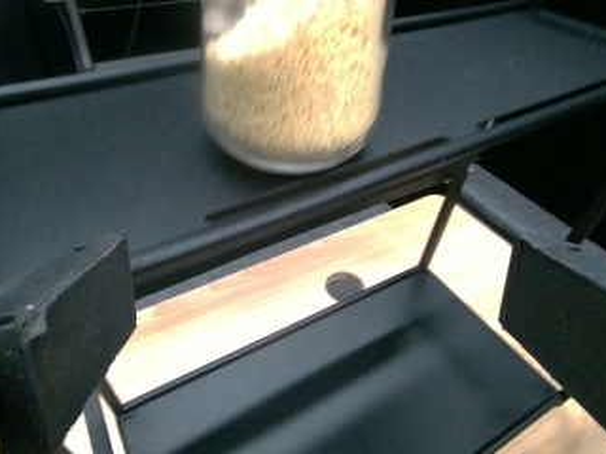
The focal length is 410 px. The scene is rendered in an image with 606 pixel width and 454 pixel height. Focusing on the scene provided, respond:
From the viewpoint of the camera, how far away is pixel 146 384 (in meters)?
0.37

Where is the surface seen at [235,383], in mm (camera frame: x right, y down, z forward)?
(-63, 146, 379)

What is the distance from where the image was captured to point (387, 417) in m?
0.37

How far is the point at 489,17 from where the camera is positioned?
306 mm

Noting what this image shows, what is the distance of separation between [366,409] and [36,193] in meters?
0.33

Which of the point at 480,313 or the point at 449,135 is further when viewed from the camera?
the point at 480,313

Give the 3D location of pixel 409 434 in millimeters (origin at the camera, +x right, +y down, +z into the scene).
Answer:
(91, 178, 358)

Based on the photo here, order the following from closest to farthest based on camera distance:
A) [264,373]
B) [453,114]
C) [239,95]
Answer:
[239,95] → [453,114] → [264,373]

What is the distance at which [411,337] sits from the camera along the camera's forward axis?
1.414 feet

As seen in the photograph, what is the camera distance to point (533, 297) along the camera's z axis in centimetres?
9.0

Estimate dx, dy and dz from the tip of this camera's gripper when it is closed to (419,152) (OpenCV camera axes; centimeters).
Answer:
(4.6, -3.8, 5.8)

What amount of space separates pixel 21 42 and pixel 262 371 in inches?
73.76

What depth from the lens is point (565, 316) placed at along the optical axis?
81 mm

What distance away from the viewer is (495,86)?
8.75 inches

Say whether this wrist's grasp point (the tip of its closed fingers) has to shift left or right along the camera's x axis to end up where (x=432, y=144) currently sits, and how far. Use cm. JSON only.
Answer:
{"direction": "right", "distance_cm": 5.2}

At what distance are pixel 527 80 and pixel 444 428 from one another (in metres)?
0.29

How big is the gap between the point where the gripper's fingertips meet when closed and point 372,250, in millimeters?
433

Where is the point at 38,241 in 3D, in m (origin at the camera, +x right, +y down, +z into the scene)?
(-0.078, 0.004, 0.116)

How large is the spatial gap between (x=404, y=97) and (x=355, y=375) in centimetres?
27.7

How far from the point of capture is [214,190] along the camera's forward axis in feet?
0.49

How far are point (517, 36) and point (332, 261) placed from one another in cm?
30.8

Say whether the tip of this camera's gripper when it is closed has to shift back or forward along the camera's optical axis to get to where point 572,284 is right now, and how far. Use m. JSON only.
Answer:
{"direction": "back", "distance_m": 0.035}

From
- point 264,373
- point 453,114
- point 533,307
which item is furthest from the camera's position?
point 264,373

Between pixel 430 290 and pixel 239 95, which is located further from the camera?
pixel 430 290

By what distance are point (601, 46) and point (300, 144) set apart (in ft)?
0.83

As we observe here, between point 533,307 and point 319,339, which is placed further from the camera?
point 319,339

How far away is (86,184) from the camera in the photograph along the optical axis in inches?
5.70
